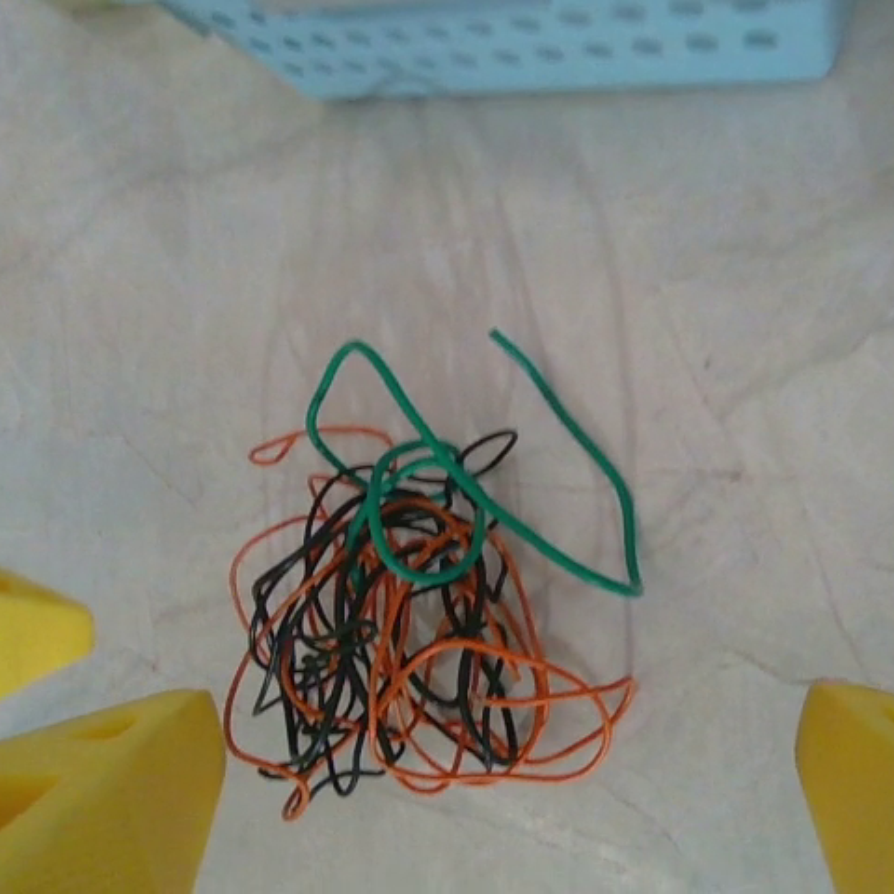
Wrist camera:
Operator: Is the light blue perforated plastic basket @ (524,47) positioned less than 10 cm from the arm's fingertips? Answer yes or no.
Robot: no
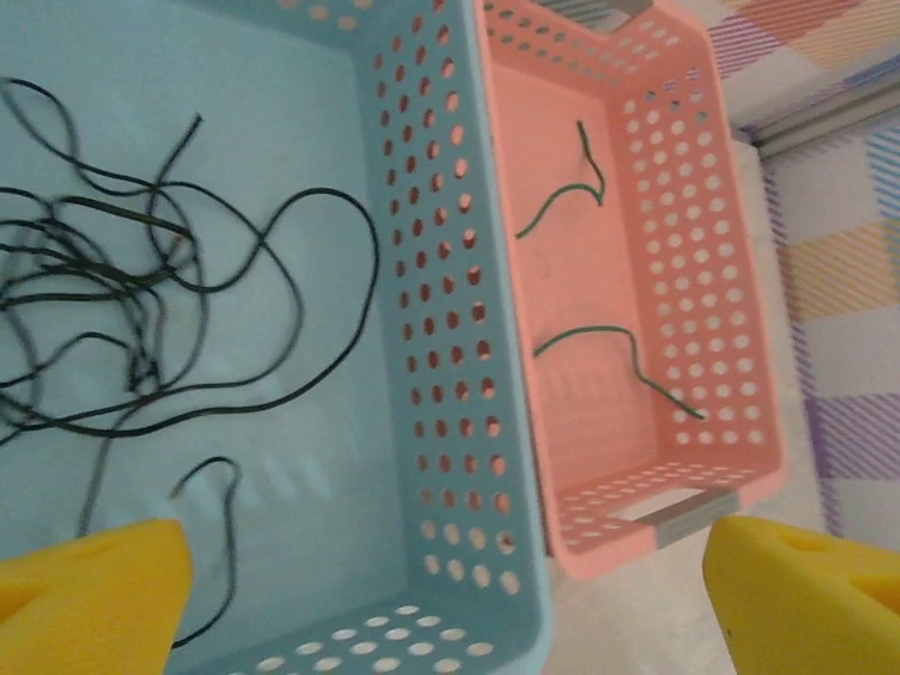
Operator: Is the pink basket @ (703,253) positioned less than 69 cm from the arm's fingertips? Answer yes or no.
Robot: yes
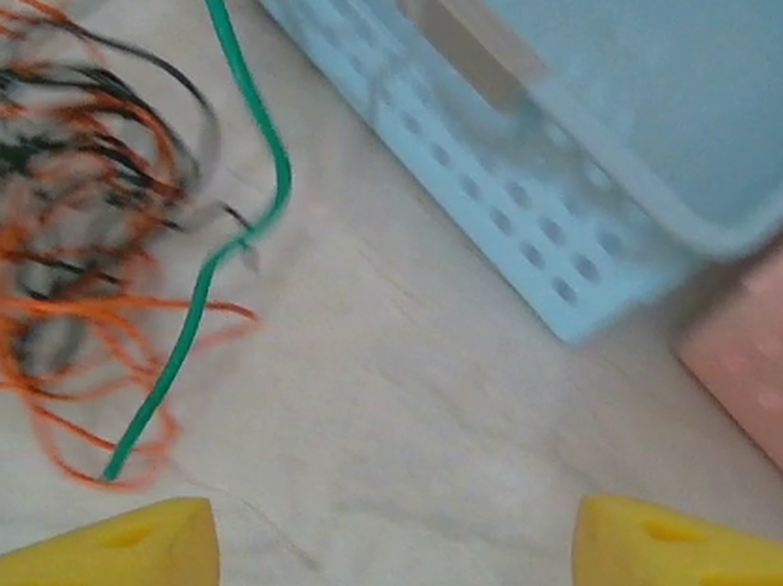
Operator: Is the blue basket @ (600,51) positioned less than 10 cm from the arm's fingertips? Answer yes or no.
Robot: no
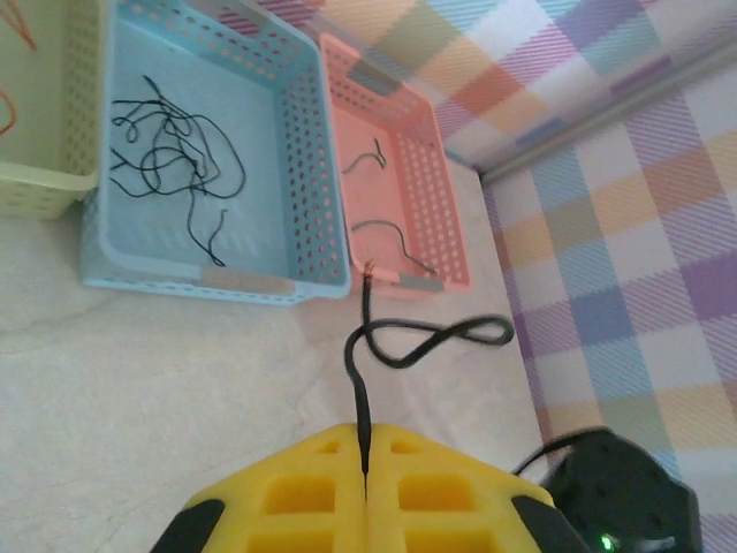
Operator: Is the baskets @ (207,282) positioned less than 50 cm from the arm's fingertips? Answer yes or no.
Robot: yes
